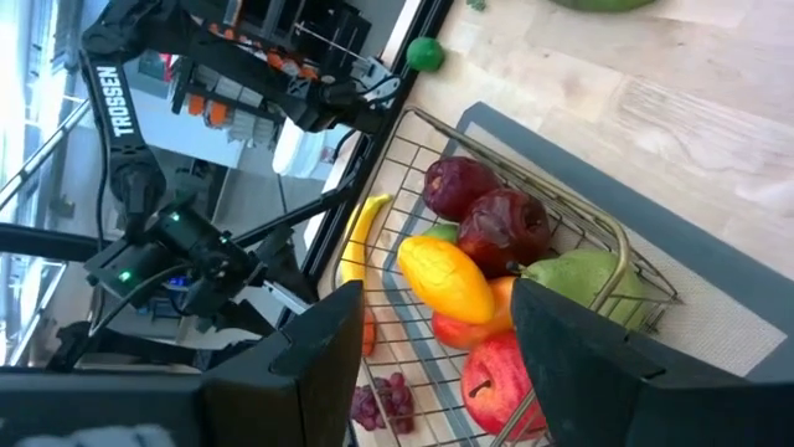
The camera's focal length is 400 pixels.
### Nudging the green pear @ (x=577, y=276) sideways with fingers on its right side in the camera's view: away from the gripper or toward the gripper?
a: away from the gripper
b: toward the gripper
b

### Suppose the picture were reflected as in a mirror. Where would the green pear @ (x=577, y=276) sit relative to the gripper, left or right?
a: right
b: left
b

